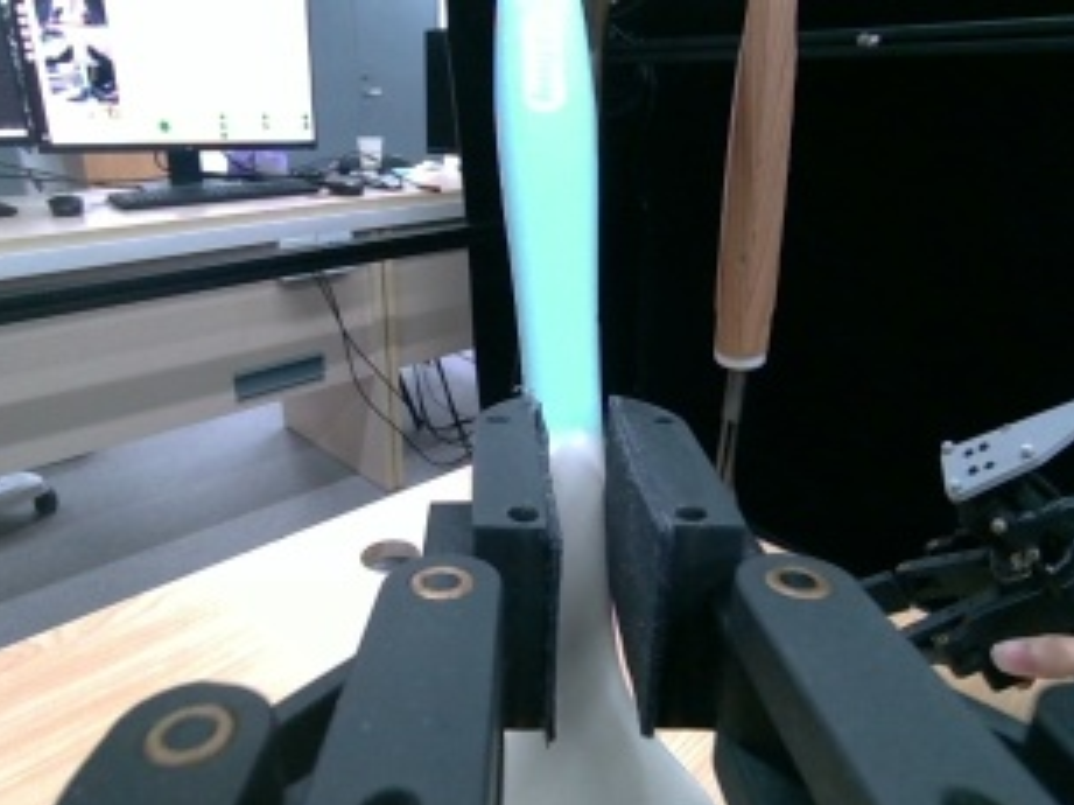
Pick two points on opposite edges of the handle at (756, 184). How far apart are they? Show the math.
True size ≈ 1.7 cm
Endpoints: (724, 181), (783, 187)
Size in the image = √((783 − 724)² + (187 − 181)²) = 59 px
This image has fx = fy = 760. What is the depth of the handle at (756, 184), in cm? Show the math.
Depth = focal length × true size / size in the image = 760 × 1.7 / 59 = 21.9 cm
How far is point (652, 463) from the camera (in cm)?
8.9
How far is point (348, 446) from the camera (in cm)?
204.5
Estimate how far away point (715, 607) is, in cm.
7.7
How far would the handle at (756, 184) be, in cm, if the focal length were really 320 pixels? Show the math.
Depth = focal length × true size / size in the image = 320 × 1.7 / 59 = 9.2 cm
